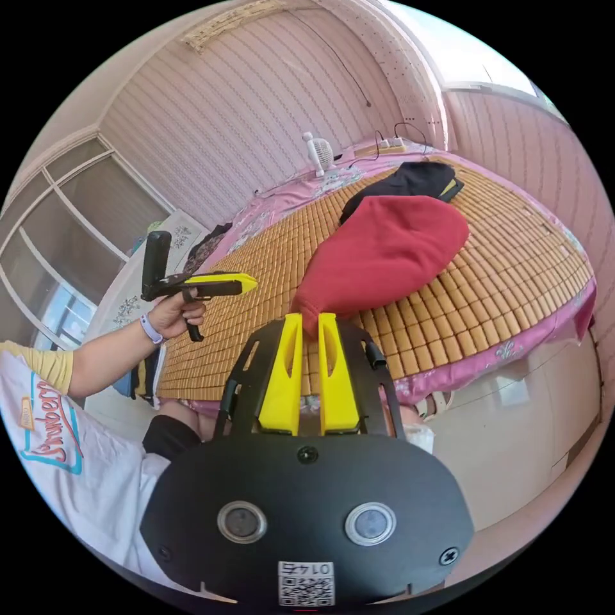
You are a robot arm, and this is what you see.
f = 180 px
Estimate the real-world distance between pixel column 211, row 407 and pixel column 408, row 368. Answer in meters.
About 0.51 meters.
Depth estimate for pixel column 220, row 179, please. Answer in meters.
About 1.39 meters.
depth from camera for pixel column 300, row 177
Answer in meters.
About 1.15 meters.
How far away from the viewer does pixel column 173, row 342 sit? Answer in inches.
About 30 inches.
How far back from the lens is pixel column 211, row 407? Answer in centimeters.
About 43 centimeters.
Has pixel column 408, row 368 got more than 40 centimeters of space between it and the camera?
Nope.
